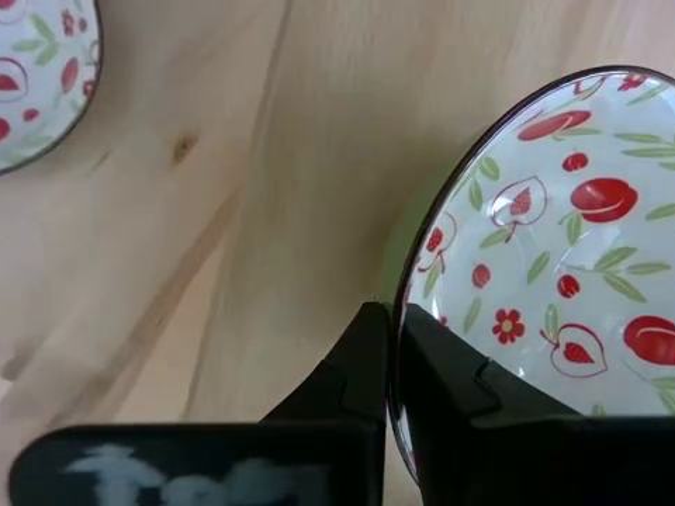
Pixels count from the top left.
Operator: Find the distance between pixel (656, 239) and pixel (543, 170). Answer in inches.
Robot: Straight line: 1.8 inches.
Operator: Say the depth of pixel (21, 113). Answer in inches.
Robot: That's 8.2 inches.
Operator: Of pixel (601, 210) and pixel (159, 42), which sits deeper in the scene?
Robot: Pixel (159, 42) is further.
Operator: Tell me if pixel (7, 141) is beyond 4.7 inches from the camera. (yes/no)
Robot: Yes.
